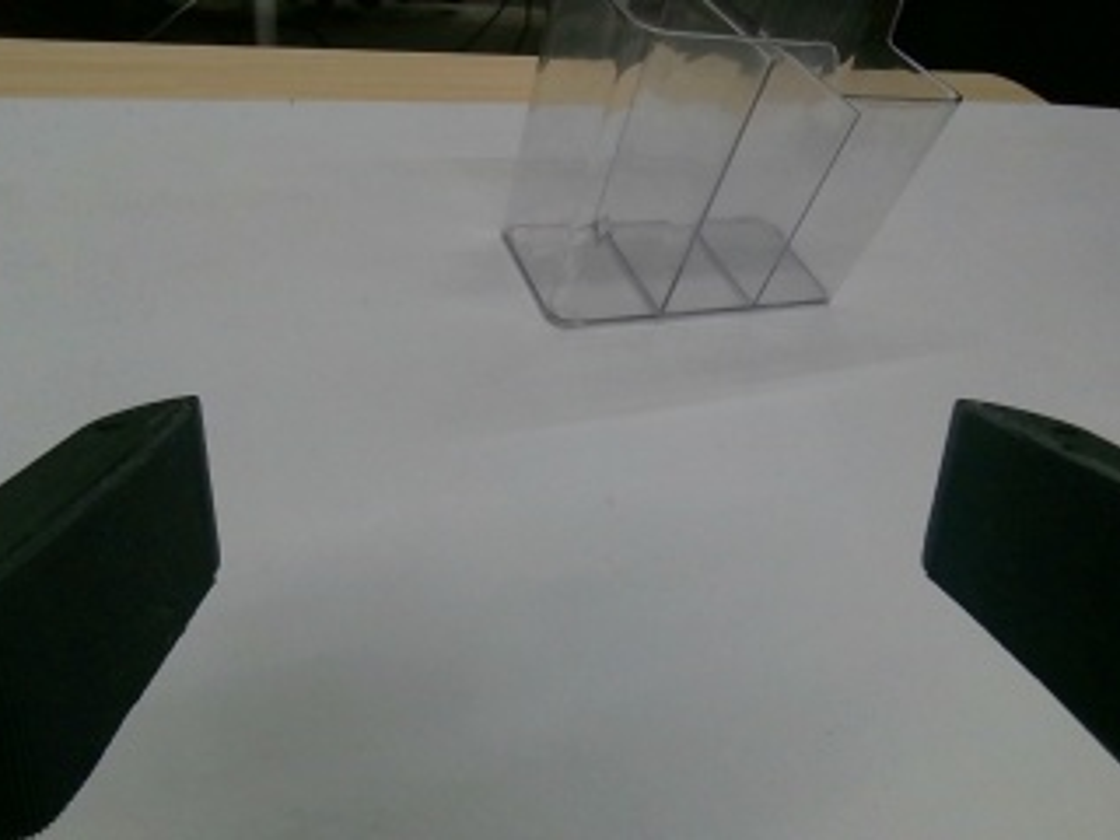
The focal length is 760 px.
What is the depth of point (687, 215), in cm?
25.4
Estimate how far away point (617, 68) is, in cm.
22.1
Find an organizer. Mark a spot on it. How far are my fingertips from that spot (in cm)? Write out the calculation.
Where the fingertips would meet: at (589, 433), depth ≈ 11.2 cm
Organizer: at (736, 124), depth ≈ 23.4 cm
Forward = object depth - fingertip depth = 23.4 - 11.2 = 12.2 cm
Right of the fingertips ≈ 5.6 cm
Down from the fingertips ≈ -9.3 cm
Straight-line distance = √(forward² + right² + down²) = √(12.2² + 5.6² + (-9.3)²) = 16.3 cm
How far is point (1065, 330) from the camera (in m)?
0.333
